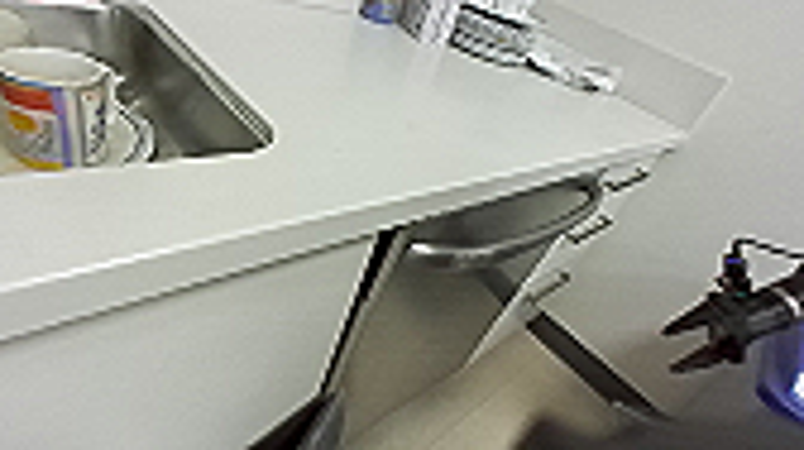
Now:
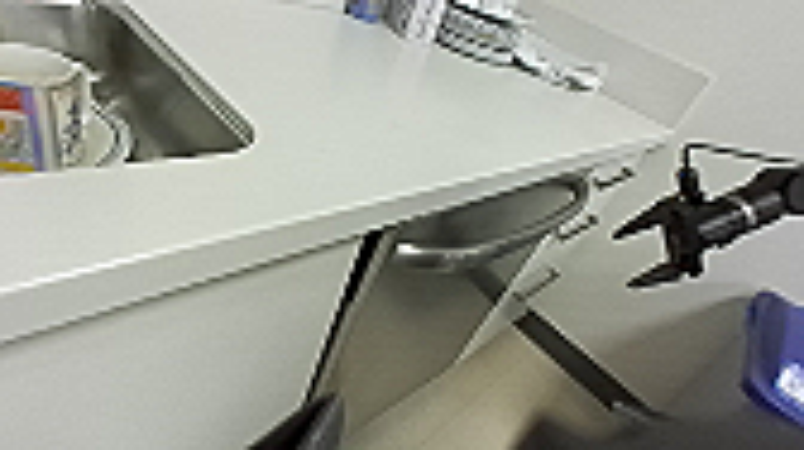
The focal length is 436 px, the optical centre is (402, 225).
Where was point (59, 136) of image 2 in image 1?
[87, 135]
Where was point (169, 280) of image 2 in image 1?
[192, 273]
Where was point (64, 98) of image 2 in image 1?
[93, 98]
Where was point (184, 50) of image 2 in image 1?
[207, 54]
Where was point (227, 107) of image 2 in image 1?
[246, 108]
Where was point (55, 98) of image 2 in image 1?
[83, 98]
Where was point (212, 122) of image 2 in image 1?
[232, 122]
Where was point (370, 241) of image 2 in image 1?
[385, 240]
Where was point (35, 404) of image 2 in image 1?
[65, 390]
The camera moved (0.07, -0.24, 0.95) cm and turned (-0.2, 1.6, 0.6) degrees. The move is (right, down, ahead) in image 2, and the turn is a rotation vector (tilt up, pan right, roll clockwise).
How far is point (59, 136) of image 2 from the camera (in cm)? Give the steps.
Same point in image 1: (87, 135)
Lens distortion: small
With the camera's turn undone = (87, 135) rotated by (0.2, -1.6, -0.6) degrees = (67, 135)
Parallax in x = 67 - 59 = 8 px, too small to triangulate
Depth by eye: about 46.7 cm
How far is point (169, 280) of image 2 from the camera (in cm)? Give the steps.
Same point in image 1: (192, 273)
Lens distortion: small
With the camera's turn undone = (192, 273) rotated by (0.2, -1.6, -0.6) degrees = (177, 274)
Parallax in x = 177 - 169 = 8 px, too small to triangulate
Depth by eye: about 30.3 cm
